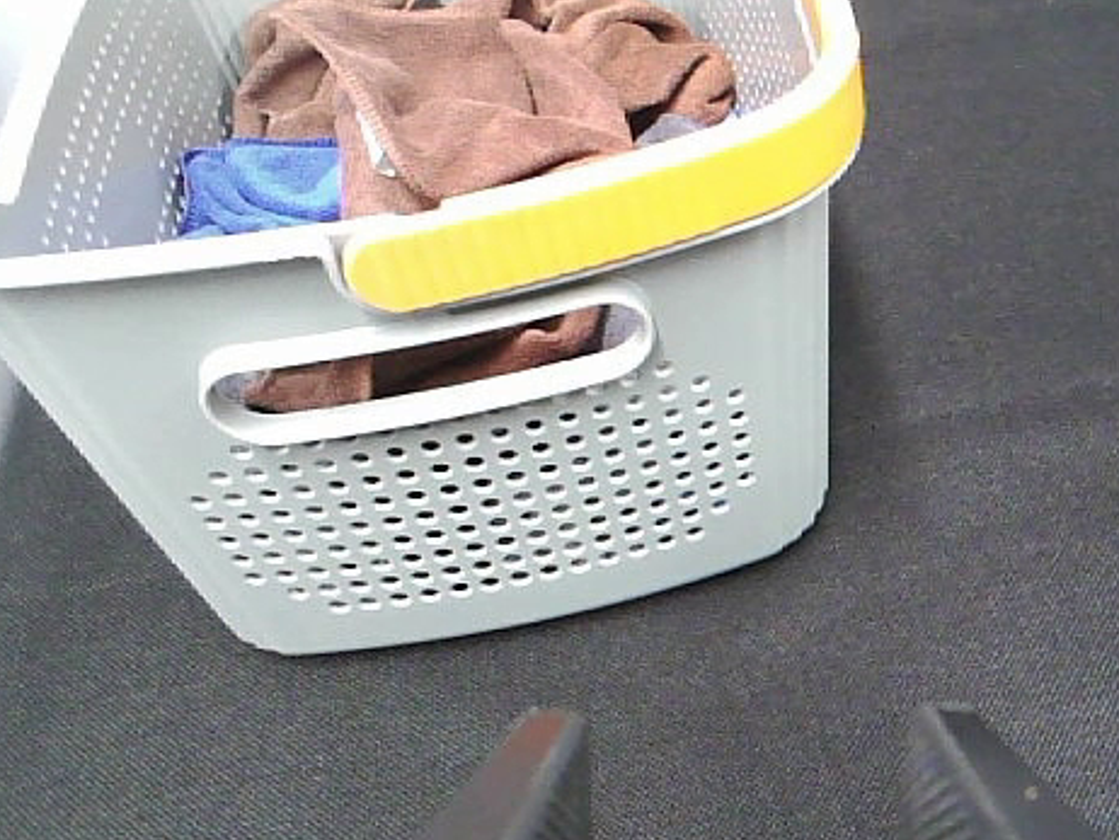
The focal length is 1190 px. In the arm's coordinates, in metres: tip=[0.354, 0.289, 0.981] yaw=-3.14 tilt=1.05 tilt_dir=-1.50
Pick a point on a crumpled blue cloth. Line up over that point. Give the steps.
Crumpled blue cloth: at (255, 185)
Going straight down, the gripper lands: below the picture
Error right in the picture ≈ -0.213 m
Error up in the picture ≈ 0.351 m
Picture right, in the arm's axes = (cos(yaw), sin(yaw)) = (cos(-3.14), sin(-3.14)) = (-1.000, -0.002)
Picture up, in the arm's axes = (-sin(yaw), cos(yaw)) = (0.002, -1.000)
Move = error right × picture right + error up × picture up = -0.213 × (-1.000, -0.002) + 0.351 × (0.002, -1.000) = (0.214, -0.351) m
Goal = tip + move = (0.354, 0.289) + (0.214, -0.351) = (0.568, -0.062) m
Length of the move = √(0.214² + (-0.351)²) = 0.411 m
Lined up before the move (within 0.02 m)? 0.411 ≥ 0.02, so no
